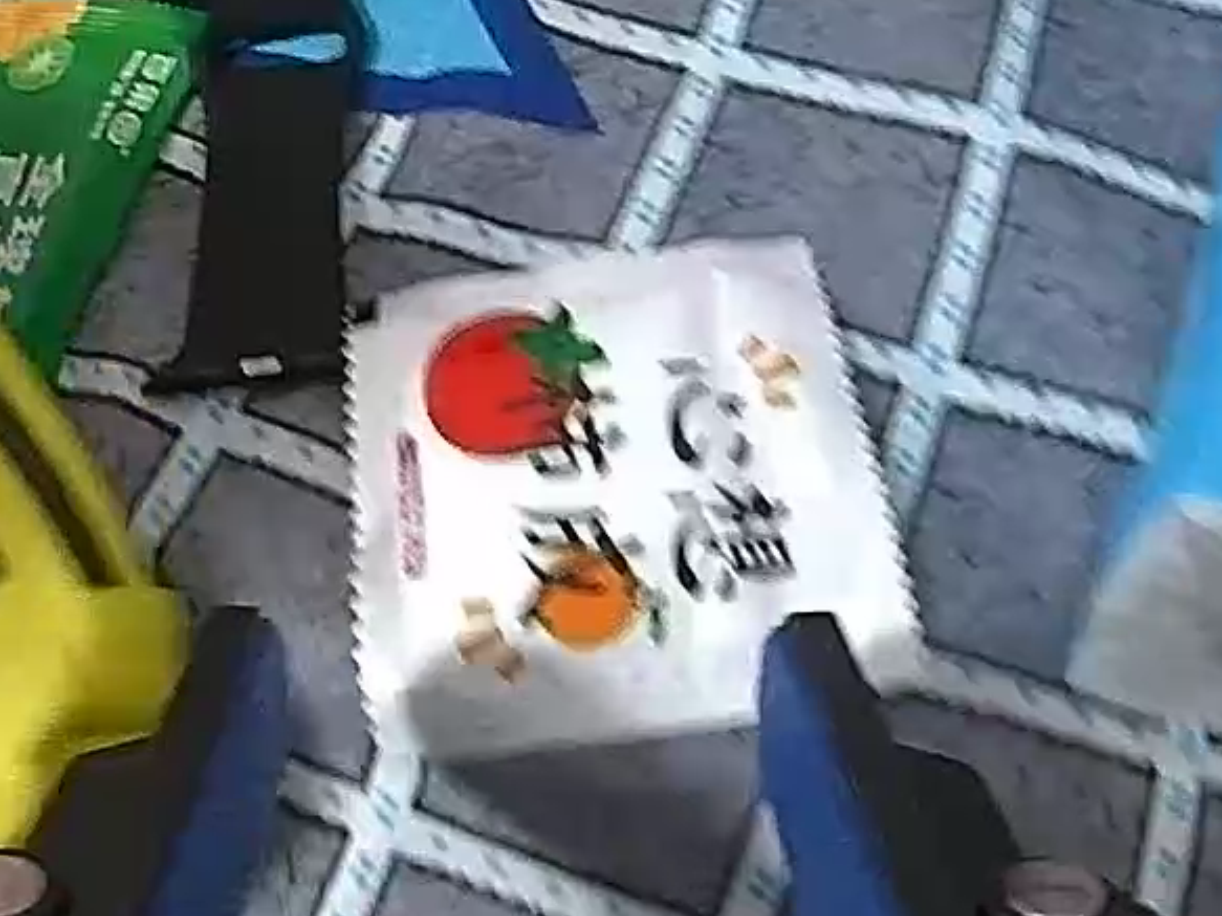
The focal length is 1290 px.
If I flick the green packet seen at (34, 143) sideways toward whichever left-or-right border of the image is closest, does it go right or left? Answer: left
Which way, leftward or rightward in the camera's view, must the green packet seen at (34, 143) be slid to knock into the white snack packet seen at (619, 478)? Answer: rightward
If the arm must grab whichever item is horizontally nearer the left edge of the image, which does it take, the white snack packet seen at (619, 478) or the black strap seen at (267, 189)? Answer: the black strap
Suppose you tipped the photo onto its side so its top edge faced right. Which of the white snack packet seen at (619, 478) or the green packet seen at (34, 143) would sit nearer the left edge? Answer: the white snack packet
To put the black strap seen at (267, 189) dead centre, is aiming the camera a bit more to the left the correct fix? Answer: yes
